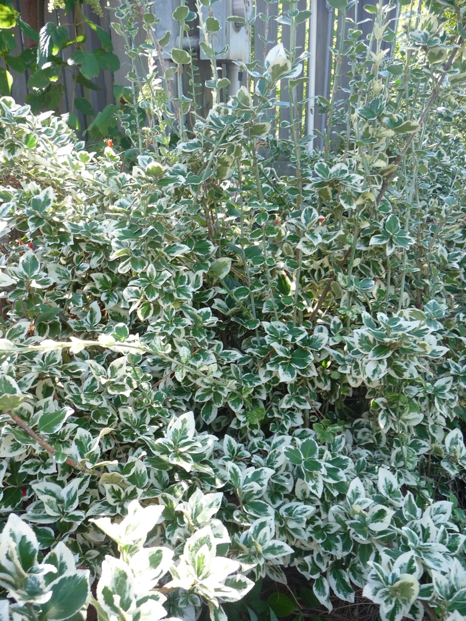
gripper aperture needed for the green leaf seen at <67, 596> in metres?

0.029 m.

